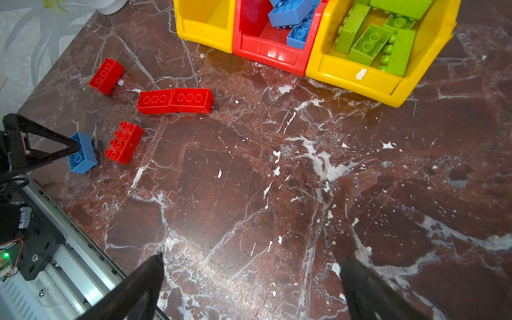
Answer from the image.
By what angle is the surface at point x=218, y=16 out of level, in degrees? 3°
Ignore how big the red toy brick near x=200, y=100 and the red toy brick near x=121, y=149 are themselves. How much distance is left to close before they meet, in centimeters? 6.8 centimetres
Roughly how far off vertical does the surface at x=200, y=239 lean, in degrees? 90°
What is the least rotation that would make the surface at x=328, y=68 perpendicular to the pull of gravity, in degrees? 45°
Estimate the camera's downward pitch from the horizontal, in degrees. 70°
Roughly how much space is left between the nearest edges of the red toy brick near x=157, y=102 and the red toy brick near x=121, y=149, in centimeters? 2.4 centimetres
